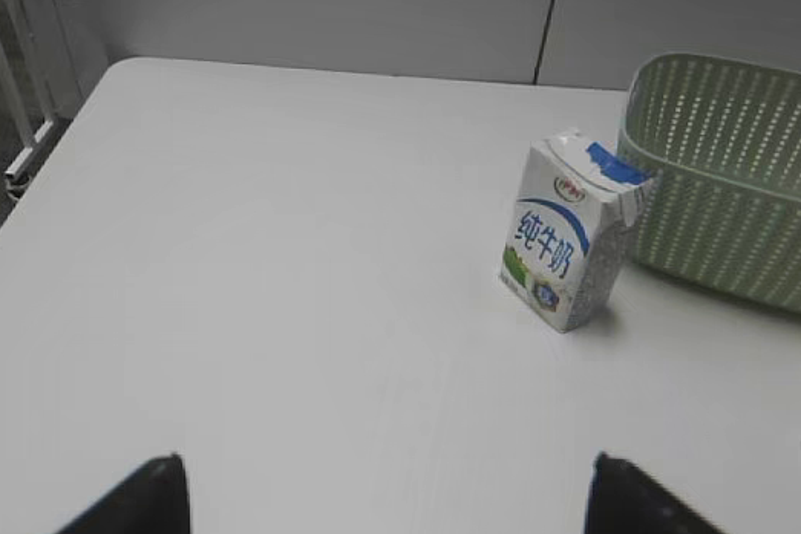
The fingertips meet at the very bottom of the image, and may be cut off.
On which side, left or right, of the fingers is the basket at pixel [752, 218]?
I'm going with right.
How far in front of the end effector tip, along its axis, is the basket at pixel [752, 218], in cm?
The basket at pixel [752, 218]: 34.0 centimetres.
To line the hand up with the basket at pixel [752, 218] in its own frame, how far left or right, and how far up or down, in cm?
You'd move 22.0 centimetres right and 3.0 centimetres down.
